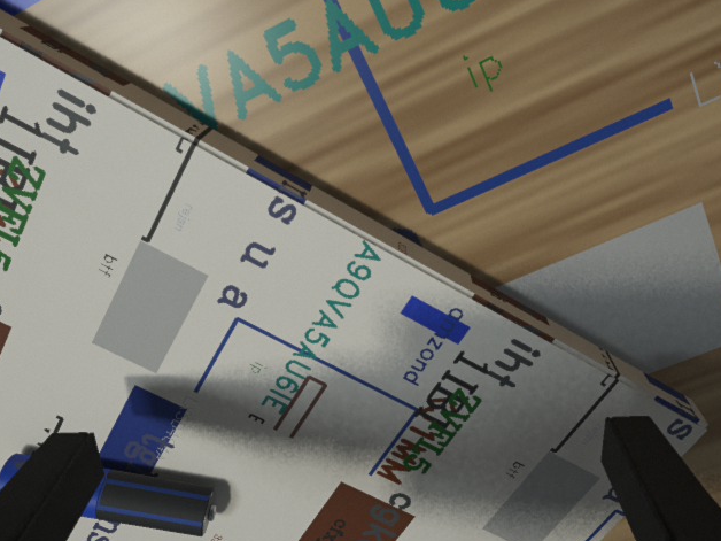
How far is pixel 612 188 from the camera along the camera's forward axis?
13.2cm

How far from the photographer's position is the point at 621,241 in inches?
5.37

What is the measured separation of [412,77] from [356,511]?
0.320ft

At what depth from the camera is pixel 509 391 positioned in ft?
0.460

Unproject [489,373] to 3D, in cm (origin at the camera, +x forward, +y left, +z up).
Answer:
(13.9, -2.7, -2.2)

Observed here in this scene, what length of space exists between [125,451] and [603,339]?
0.357 ft

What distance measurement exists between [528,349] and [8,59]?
4.32 inches

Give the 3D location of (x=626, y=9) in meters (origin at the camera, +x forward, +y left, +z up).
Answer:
(0.119, -0.048, 0.047)

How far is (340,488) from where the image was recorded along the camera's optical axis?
153 millimetres

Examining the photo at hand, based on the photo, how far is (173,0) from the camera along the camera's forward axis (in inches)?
4.83

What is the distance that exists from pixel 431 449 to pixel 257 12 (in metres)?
0.096

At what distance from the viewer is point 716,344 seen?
14.5 centimetres

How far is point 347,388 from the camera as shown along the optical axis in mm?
142

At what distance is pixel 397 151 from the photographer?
131 millimetres
